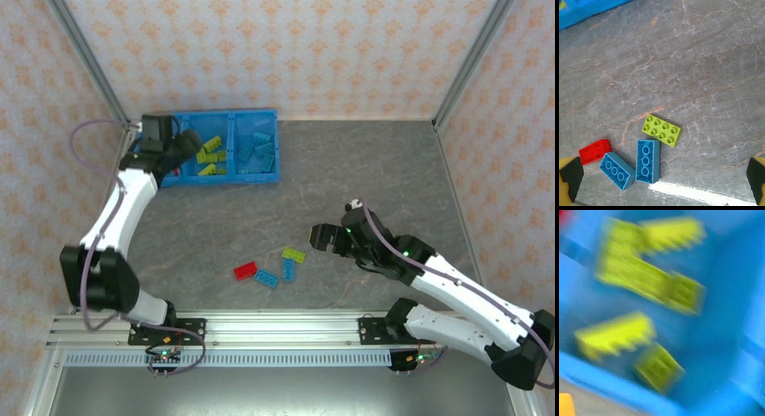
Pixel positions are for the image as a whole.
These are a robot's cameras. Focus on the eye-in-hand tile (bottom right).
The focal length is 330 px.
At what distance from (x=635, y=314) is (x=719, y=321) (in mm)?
86

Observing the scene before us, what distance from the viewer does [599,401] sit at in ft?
1.01

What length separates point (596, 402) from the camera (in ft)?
1.01

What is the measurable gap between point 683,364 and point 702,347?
0.03 metres

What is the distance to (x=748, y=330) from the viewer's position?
0.844 feet

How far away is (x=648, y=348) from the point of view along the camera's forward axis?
0.33 m

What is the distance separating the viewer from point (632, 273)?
31.8 cm

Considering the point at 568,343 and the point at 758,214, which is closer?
the point at 568,343

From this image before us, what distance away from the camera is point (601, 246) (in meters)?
0.31

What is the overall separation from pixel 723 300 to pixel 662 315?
0.07 m

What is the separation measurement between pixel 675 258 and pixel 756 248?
0.314ft

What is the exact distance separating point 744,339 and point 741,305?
36mm

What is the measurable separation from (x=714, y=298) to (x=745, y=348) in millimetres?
91

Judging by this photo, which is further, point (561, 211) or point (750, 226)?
point (750, 226)

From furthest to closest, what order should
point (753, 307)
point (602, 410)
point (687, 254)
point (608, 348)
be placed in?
point (687, 254) > point (602, 410) > point (608, 348) > point (753, 307)

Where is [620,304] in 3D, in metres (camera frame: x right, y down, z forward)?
(-0.041, -0.009, 0.330)

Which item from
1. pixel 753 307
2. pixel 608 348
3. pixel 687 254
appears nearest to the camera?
pixel 753 307

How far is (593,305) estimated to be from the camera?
0.32 m

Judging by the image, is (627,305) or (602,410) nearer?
(602,410)

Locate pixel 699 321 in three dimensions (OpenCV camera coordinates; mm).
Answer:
(38, 8, 336)

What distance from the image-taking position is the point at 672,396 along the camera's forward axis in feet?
1.01

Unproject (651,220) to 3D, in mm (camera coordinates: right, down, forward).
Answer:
(-12, -103, 362)

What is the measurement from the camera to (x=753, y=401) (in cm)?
37.7
